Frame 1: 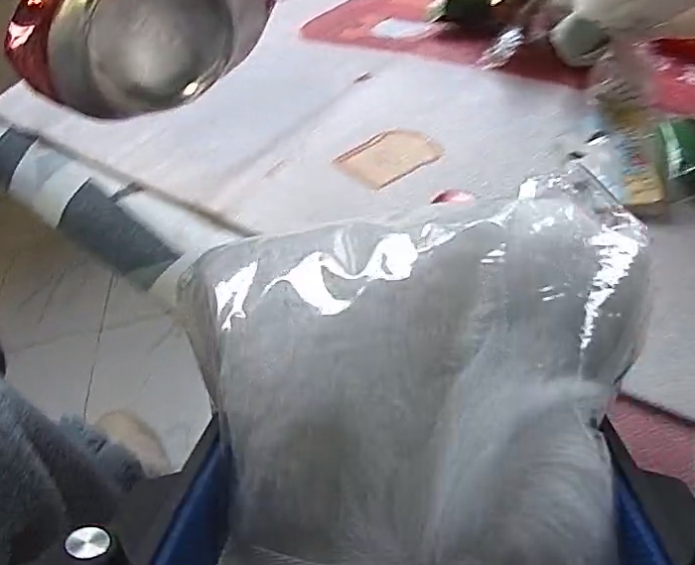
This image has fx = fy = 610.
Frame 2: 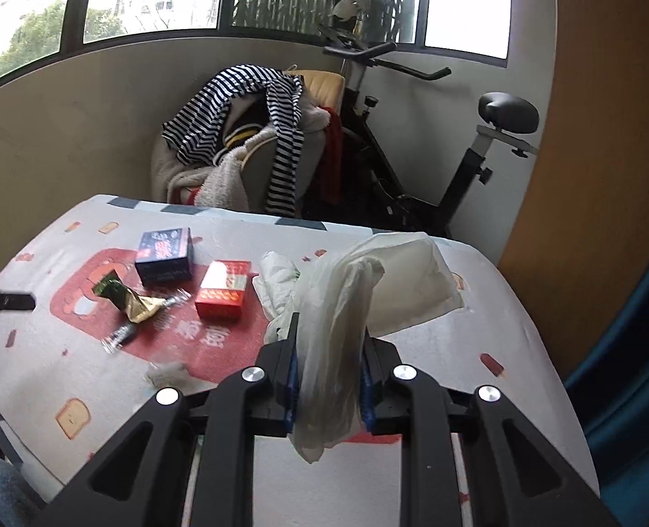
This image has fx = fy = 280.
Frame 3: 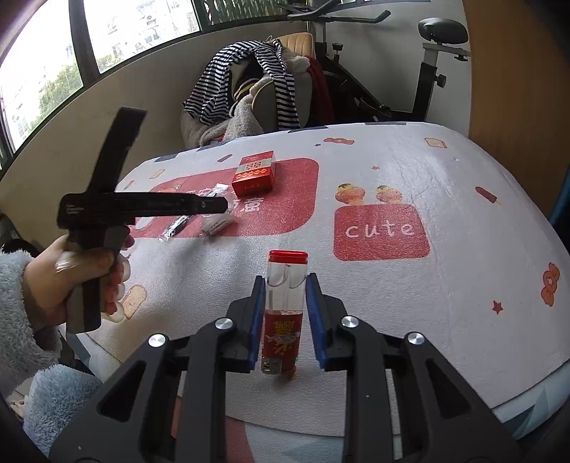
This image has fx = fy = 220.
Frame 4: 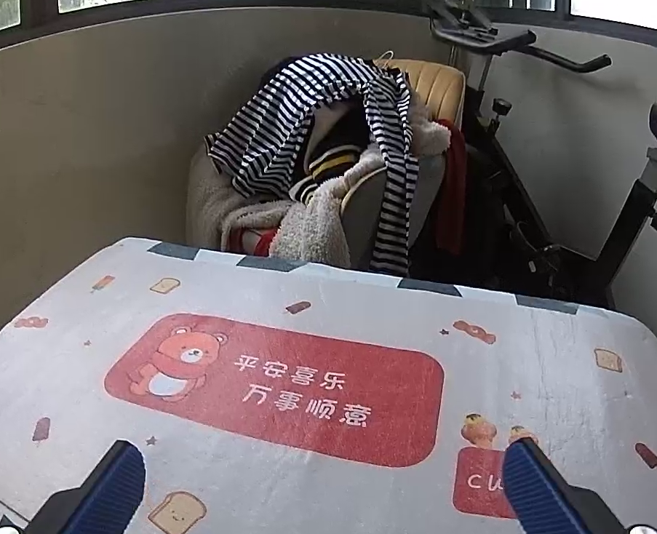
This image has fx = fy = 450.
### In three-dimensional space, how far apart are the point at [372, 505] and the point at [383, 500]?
The estimated distance from the point at [383, 500] to the point at [372, 505] is 11 millimetres.

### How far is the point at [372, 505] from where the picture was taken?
The camera sees the point at [372, 505] at a depth of 334 millimetres.

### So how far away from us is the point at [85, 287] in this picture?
The z-distance from the camera to the point at [85, 287] is 669 millimetres.

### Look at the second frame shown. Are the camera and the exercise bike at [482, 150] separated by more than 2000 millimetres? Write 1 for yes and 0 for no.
0

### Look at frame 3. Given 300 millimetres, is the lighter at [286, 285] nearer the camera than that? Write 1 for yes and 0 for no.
1

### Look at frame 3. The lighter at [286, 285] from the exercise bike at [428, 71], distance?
The real-world distance between the lighter at [286, 285] and the exercise bike at [428, 71] is approximately 896 millimetres.

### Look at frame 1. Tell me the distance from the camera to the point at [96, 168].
In camera coordinates, the point at [96, 168] has a depth of 353 millimetres.

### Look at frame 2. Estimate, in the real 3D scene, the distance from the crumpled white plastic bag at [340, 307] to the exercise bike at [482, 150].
Between the crumpled white plastic bag at [340, 307] and the exercise bike at [482, 150], the distance is 839 millimetres.

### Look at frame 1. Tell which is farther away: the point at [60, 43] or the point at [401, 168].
When the point at [60, 43] and the point at [401, 168] are compared by camera distance, the farther is the point at [401, 168].

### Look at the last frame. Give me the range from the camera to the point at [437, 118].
Looking through the camera, the point at [437, 118] is about 1023 millimetres away.

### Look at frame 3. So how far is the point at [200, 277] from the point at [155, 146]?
The point at [200, 277] and the point at [155, 146] are 1080 millimetres apart.

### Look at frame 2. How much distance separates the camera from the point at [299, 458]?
From where the picture was taken, the point at [299, 458] is about 190 millimetres away.

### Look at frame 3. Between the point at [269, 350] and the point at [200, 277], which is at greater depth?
Between the point at [200, 277] and the point at [269, 350], the one that lies farther from the camera is the point at [200, 277].

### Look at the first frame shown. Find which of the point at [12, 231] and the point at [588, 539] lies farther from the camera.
Between the point at [12, 231] and the point at [588, 539], the one lying at greater depth is the point at [12, 231].

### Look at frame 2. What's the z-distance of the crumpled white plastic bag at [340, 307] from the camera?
In camera coordinates, the crumpled white plastic bag at [340, 307] has a depth of 93 millimetres.

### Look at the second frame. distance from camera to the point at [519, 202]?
The point at [519, 202] sits 841 millimetres from the camera.

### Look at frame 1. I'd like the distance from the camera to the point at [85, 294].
The estimated depth of the point at [85, 294] from the camera is 1085 millimetres.

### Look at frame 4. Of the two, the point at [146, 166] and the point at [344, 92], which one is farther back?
Between the point at [146, 166] and the point at [344, 92], the object deeper in the scene is the point at [146, 166].

